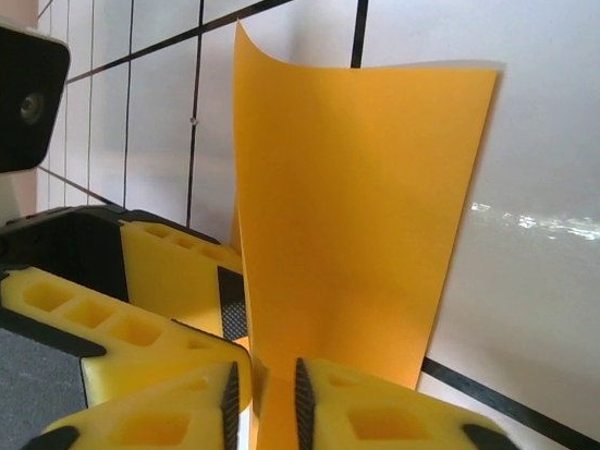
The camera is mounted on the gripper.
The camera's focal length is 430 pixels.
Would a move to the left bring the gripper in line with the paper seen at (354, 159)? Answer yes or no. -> no
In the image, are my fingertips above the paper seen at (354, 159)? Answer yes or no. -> no
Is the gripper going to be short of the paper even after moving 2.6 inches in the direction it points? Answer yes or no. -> no
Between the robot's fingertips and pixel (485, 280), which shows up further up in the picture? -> pixel (485, 280)
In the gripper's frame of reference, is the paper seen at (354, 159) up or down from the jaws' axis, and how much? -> up 1.4 inches
